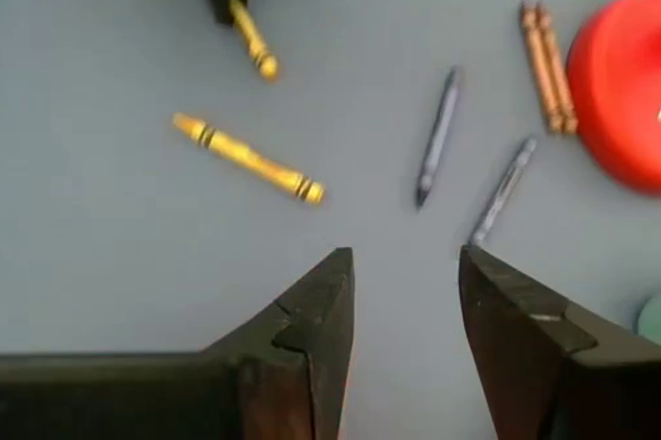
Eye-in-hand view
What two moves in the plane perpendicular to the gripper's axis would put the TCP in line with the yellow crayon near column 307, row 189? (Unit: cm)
4.5 cm to the left; 2.2 cm down
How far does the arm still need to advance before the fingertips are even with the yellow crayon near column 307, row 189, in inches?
5.3 in
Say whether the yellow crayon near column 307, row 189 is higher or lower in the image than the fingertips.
higher
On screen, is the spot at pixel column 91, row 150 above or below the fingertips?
above
